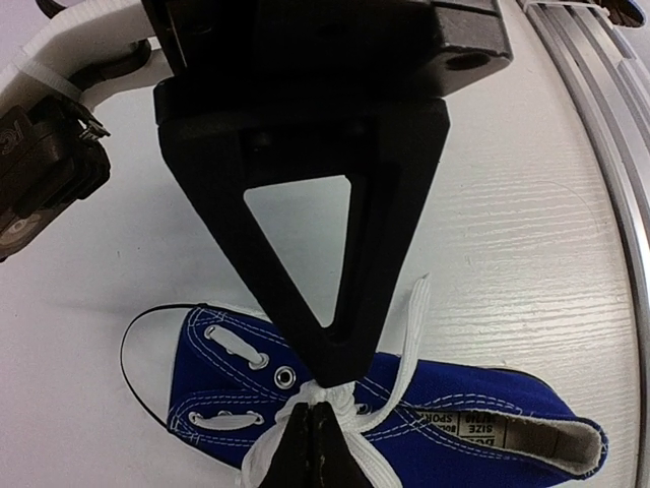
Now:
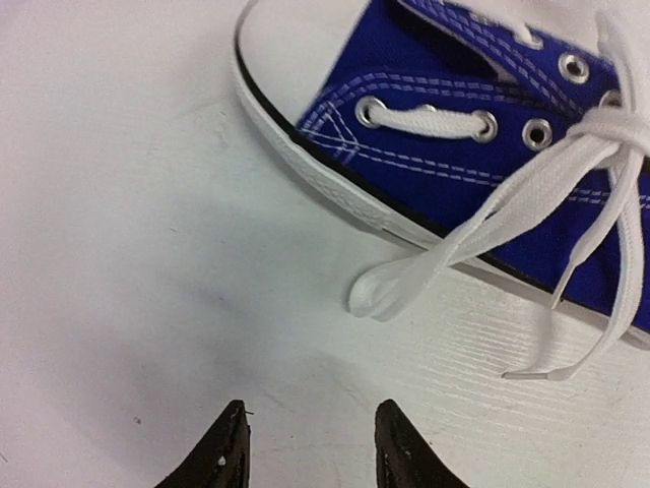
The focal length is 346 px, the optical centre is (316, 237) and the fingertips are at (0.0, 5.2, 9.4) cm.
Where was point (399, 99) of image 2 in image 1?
[207, 410]
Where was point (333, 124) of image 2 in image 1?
[182, 425]
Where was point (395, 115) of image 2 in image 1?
[208, 421]
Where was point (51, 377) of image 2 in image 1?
out of view
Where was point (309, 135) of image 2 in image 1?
[174, 430]
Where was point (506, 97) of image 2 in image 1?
[260, 400]
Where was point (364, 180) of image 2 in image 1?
[209, 451]
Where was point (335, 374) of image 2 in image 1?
out of view
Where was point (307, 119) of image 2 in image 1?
[170, 423]
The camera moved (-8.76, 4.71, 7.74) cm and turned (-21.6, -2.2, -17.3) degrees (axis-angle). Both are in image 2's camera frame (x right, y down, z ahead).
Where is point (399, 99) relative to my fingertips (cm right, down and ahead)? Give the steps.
Match in image 1: (207, 410)
Lens distortion: too large to triangulate
Depth ≈ 9.6 cm
Right of the camera ≈ 2.5 cm
Down from the camera ≈ -4.2 cm
From the fingertips = (right, down, depth) - fingertips = (2.5, -4.2, 9.6) - (0.0, 5.2, 9.4) = (2.5, -9.4, 0.2) cm
Between the fingers? no
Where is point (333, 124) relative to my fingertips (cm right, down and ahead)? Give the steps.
Match in image 1: (182, 425)
Lens distortion: too large to triangulate
Depth ≈ 10.4 cm
Right of the camera = (x - centre x) × depth / focal length = (333 - 316) × 10.4 / 346 = 0.5 cm
Down from the camera = (y - centre y) × depth / focal length = (124 - 237) × 10.4 / 346 = -3.4 cm
From the fingertips = (right, down, depth) - fingertips = (0.5, -3.4, 10.4) - (0.0, 5.2, 9.4) = (0.5, -8.6, 1.0) cm
Between the fingers? no
